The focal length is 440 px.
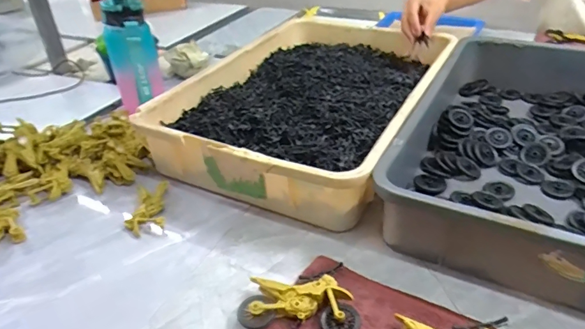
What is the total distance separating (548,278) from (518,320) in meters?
0.051

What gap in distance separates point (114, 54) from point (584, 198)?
781mm

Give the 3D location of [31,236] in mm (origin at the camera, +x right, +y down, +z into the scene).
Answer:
(-337, 93, 569)

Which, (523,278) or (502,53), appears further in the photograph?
(502,53)

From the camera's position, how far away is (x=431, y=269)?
1.624 ft

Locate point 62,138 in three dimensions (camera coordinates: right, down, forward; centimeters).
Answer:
(-36.2, -4.1, 69.3)

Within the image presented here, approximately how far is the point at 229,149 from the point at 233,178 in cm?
5.6

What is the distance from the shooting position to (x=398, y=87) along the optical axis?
28.90 inches

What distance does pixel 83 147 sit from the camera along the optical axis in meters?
0.679

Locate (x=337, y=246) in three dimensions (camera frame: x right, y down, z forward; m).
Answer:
(0.054, 0.098, 0.522)

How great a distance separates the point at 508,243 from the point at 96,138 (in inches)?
23.14

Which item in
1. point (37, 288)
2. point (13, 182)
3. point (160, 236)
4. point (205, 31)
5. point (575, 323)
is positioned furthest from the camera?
point (205, 31)

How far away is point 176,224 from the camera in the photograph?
0.578m

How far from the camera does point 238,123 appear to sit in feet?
2.183

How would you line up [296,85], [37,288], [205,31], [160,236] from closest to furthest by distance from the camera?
[37,288] < [160,236] < [296,85] < [205,31]

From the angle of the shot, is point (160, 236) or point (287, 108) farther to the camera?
point (287, 108)

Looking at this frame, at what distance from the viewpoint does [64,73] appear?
3.335ft

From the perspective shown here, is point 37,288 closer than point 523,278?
No

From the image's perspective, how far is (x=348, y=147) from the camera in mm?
619

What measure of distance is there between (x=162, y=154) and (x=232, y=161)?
133 millimetres

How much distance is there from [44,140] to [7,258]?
23.3 cm

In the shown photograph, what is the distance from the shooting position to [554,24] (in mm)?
1062

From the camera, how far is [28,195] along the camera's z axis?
625 mm
